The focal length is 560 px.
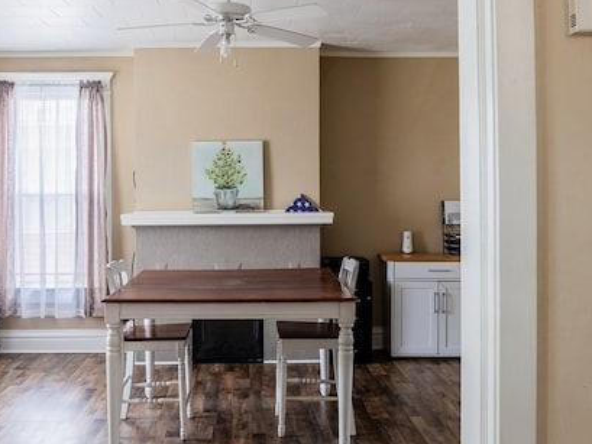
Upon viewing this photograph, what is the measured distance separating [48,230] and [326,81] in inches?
106

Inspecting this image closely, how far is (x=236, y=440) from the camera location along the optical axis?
10.3 feet

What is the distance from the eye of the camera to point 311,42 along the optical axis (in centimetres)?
339

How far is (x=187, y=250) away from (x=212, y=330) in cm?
67

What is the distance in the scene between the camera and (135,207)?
465 centimetres

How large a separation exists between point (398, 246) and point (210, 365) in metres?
1.90

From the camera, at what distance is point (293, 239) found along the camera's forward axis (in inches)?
178

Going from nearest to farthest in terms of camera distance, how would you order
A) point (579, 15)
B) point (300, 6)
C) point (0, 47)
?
point (579, 15) < point (300, 6) < point (0, 47)

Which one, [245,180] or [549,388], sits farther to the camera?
[245,180]

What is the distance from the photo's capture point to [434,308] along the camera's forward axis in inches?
184

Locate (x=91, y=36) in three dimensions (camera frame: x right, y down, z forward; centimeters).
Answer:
(-155, -141, 413)

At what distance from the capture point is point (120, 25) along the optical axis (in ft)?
12.6

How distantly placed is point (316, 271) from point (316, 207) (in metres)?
0.88

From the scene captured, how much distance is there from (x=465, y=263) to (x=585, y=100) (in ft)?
1.57

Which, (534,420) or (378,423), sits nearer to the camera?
(534,420)

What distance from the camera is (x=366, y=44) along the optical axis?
452 cm

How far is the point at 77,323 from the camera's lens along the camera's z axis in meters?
4.81

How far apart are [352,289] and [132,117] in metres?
2.56

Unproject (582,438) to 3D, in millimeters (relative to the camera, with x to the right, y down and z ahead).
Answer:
(668, 505, 1384)

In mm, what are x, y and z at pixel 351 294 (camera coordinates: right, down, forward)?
(289, 381, 3038)

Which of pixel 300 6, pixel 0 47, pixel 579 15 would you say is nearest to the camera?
pixel 579 15

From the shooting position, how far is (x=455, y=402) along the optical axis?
3.74 meters

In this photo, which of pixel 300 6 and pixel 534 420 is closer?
pixel 534 420
